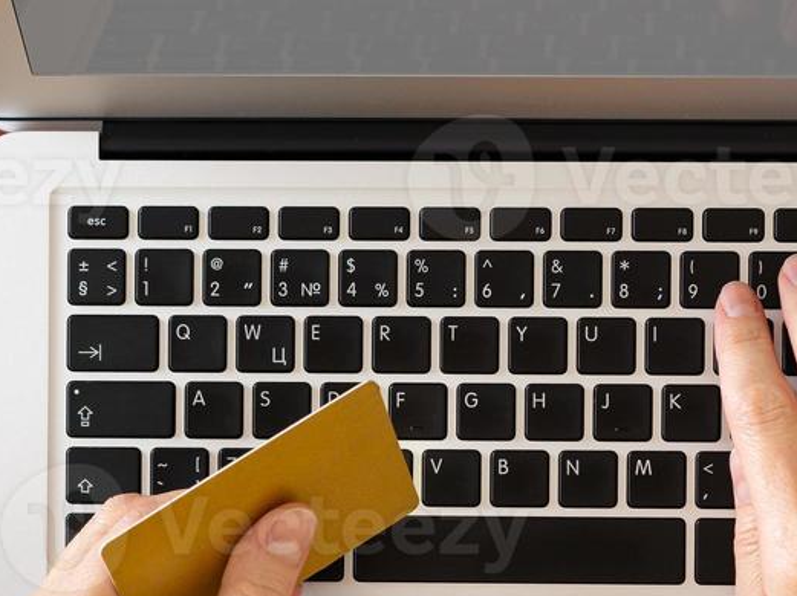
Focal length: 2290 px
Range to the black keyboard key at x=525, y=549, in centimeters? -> 61.7 cm
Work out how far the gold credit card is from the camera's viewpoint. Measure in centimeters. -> 58.5 cm
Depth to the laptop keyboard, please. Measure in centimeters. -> 61.8 cm
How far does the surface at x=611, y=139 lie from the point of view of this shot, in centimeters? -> 61.8 cm
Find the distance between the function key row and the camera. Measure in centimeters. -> 61.9 cm
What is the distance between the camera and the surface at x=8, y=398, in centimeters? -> 62.2 cm
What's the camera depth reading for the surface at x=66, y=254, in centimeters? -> 62.2 cm
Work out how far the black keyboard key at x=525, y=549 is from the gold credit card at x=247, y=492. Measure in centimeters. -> 7.9 cm
